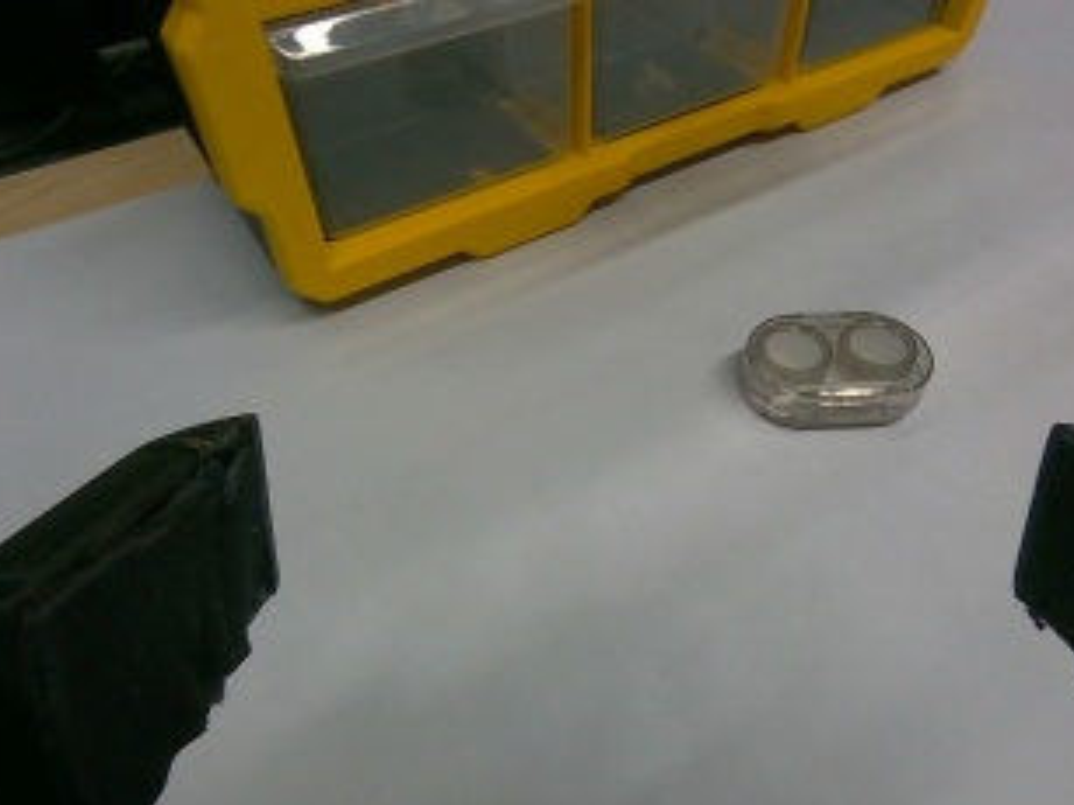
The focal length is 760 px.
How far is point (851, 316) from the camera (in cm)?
27.5
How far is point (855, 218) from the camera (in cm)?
34.5
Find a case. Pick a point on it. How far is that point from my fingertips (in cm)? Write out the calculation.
Where the fingertips would meet: at (638, 471), depth ≈ 11.4 cm
Case: at (837, 369), depth ≈ 26.0 cm
Forward = object depth − fingertip depth = 26.0 − 11.4 = 14.6 cm
Right of the fingertips ≈ 8.1 cm
Down from the fingertips ≈ -2.5 cm
Total distance = √(forward² + right² + down²) = √(14.6² + 8.1² + (-2.5)²) = 16.9 cm
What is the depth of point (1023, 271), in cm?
32.0
